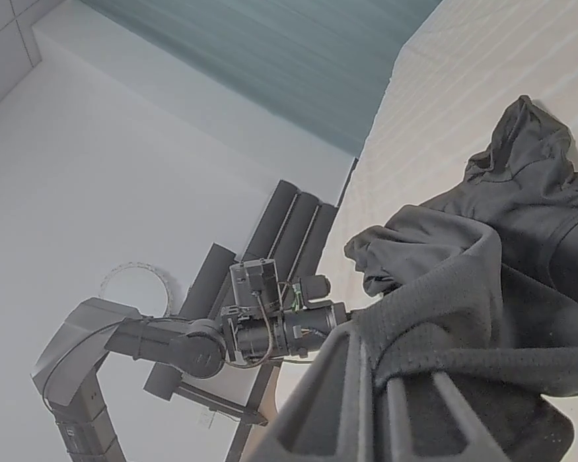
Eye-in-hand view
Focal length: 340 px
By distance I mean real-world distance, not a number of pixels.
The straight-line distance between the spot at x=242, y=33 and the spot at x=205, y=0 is 12.8 inches.
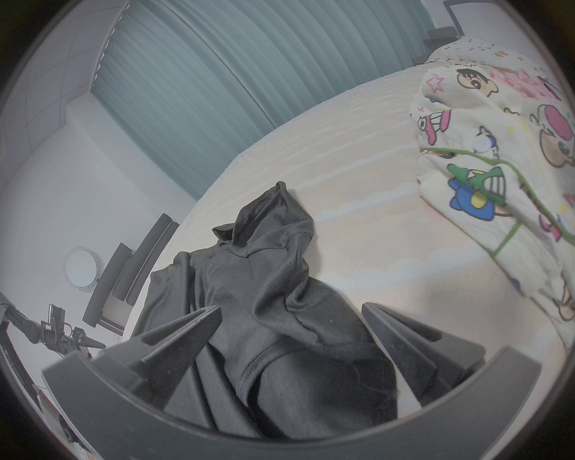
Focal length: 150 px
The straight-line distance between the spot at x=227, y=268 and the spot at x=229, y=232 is 2.0 inches.
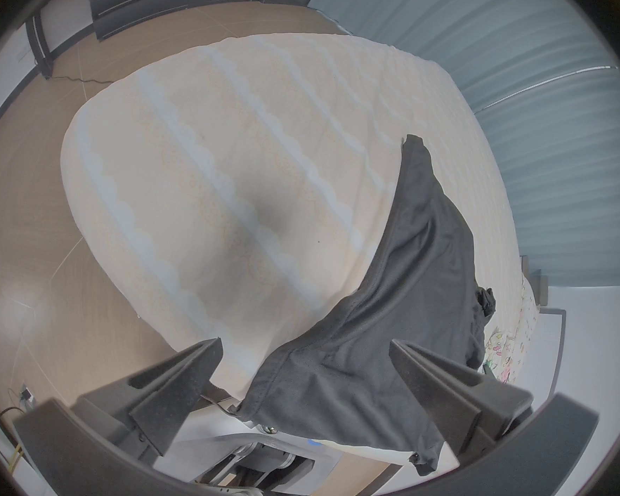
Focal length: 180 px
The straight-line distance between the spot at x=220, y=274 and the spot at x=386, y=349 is 7.4 inches.
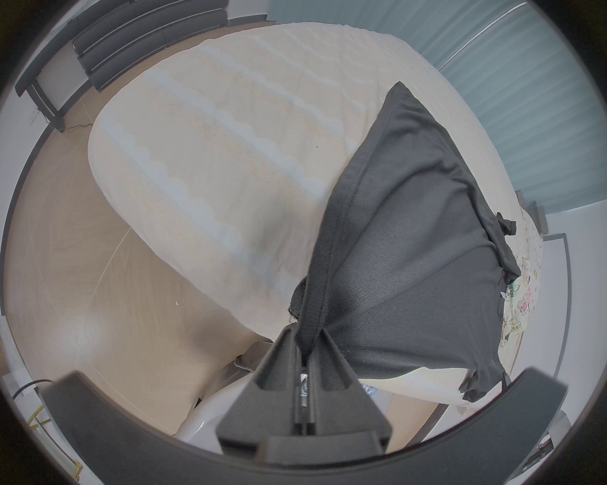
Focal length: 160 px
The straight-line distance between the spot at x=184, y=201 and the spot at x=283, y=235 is 3.2 inches.
